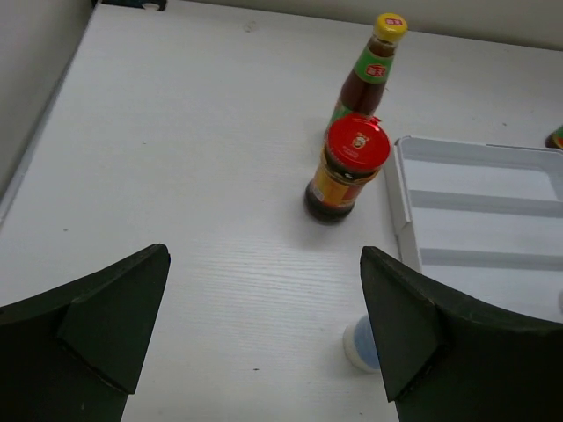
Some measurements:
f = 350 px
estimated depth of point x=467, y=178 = 50.3 cm
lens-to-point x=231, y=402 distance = 34.7 cm
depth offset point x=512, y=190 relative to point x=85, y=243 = 10.3 cm
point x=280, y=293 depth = 40.3 cm
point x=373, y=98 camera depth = 41.8 cm
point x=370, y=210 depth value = 46.7 cm
